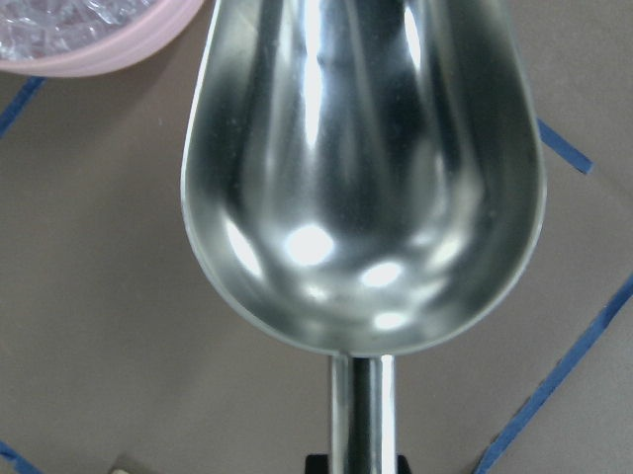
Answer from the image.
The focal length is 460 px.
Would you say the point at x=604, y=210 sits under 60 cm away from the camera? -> yes
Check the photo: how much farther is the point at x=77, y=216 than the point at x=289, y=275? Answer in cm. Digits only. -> 18.3
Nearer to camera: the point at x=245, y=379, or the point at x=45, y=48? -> point at x=45, y=48
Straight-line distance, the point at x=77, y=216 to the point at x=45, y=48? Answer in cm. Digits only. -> 11.0
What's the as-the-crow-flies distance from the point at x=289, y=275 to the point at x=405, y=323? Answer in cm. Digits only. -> 3.4
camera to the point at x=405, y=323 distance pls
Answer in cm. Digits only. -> 12.2
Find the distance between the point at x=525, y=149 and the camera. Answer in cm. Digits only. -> 13.9
